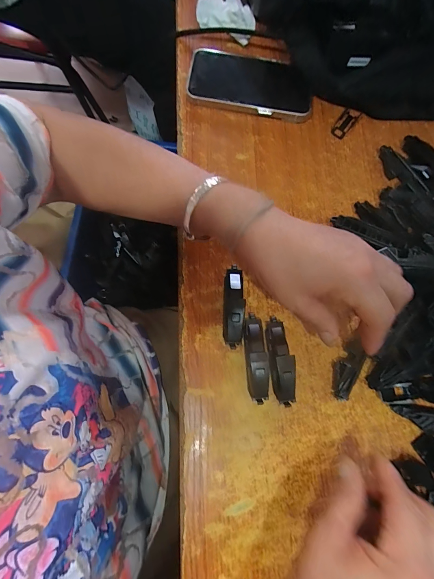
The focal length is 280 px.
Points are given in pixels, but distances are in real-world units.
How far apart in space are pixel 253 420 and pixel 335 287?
0.486ft

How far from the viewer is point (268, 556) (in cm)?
24.4

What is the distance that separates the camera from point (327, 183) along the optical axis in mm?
333

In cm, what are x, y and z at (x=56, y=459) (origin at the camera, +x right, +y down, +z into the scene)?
(-11.1, 11.8, 19.7)

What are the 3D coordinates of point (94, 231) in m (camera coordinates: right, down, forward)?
(-0.280, -0.132, 0.649)

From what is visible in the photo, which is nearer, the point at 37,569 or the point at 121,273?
the point at 37,569

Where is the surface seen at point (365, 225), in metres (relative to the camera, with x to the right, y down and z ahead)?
(0.157, -0.068, 0.300)

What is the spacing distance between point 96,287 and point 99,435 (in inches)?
17.75

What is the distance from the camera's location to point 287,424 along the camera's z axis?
26.9 cm

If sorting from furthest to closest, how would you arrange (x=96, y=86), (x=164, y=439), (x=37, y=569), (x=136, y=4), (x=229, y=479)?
(x=96, y=86)
(x=136, y=4)
(x=164, y=439)
(x=229, y=479)
(x=37, y=569)

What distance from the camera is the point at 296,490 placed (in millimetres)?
257

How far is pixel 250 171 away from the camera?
12.93 inches

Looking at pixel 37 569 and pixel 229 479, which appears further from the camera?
pixel 229 479

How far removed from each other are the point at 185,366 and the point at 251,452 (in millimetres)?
99

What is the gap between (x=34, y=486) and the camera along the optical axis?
0.18m

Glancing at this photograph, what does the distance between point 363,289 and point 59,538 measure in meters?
0.25

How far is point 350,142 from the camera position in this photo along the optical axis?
0.35 m

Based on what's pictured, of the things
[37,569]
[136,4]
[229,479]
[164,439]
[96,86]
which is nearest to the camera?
[37,569]

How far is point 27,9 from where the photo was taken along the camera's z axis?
0.53 meters

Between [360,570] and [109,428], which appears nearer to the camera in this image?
[360,570]

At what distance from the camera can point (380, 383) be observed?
10.55 inches

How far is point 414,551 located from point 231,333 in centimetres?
18.4

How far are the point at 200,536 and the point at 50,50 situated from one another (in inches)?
37.18
